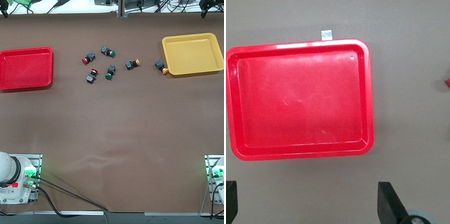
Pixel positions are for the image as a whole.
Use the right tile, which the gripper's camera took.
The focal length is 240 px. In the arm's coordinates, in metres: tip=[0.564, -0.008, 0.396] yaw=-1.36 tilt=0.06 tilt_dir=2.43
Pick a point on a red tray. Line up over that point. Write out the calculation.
Red tray: at (228, 101)
Going straight down, the gripper lands at: (326, 102)
Offset right in the image ≈ -0.223 m
Offset up in the image ≈ 0.010 m
Image right, in the arm's axes = (cos(yaw), sin(yaw)) = (cos(-1.36), sin(-1.36)) = (0.209, -0.978)
Image up, in the arm's axes = (-sin(yaw), cos(yaw)) = (0.978, 0.209)
Move = offset right · image right + offset up · image up = -0.223 · (0.209, -0.978) + 0.010 · (0.978, 0.209) = (-0.037, 0.220) m
Target = tip + move = (0.564, -0.008) + (-0.037, 0.220) = (0.527, 0.212) m
Distance to move = √((-0.037)² + 0.220²) = 0.223 m
Lined up already (within 0.02 m)? 0.223 ≥ 0.02, so no
